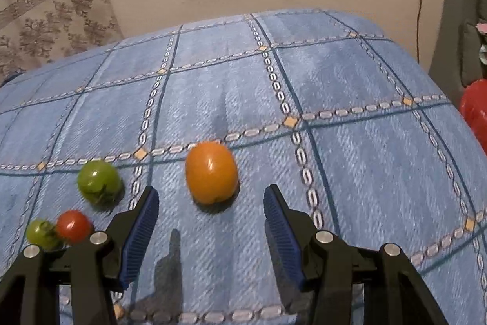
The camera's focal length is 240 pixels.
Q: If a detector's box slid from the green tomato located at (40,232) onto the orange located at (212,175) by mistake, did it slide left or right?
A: right
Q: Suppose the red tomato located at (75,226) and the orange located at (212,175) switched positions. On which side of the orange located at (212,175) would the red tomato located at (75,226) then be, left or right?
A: right
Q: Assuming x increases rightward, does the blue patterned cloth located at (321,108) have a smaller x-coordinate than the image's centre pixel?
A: no
